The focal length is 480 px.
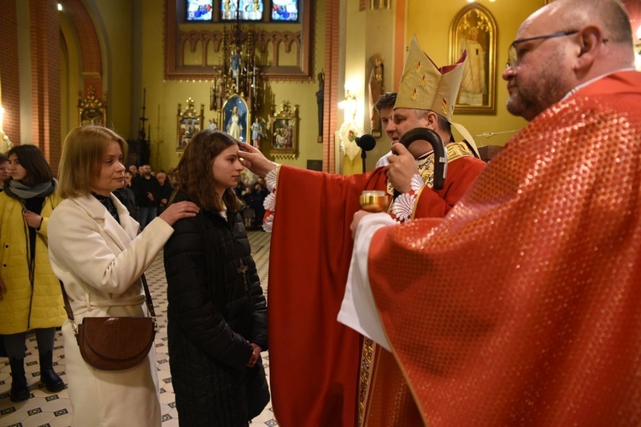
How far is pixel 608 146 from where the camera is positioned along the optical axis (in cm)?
94

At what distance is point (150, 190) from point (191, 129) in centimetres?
688

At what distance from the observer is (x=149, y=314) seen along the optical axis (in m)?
2.38

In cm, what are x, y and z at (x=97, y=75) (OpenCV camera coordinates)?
(-671, -415, 1451)

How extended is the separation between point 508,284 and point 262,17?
57.7ft

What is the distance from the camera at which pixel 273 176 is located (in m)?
2.12

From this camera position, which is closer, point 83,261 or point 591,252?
point 591,252

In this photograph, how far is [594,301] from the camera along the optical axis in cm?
94

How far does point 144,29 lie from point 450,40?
38.9ft

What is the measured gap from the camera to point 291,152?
16.7 meters

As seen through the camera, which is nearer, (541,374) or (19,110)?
(541,374)

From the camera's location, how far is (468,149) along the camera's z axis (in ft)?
6.93

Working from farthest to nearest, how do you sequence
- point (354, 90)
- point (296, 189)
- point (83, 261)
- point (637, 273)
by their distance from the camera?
point (354, 90)
point (296, 189)
point (83, 261)
point (637, 273)

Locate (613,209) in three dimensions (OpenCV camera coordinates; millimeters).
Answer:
(558, -7, 921)

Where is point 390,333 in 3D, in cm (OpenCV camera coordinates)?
(16, 28, 114)

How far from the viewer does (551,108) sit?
1.04 meters

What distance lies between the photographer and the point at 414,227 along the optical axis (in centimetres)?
114

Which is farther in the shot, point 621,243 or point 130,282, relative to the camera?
point 130,282

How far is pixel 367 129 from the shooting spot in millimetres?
9672

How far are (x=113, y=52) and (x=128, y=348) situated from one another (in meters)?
15.6

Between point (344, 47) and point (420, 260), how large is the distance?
9.78 metres

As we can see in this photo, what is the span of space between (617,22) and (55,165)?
1129cm

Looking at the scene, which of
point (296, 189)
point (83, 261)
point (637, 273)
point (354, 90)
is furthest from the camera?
point (354, 90)
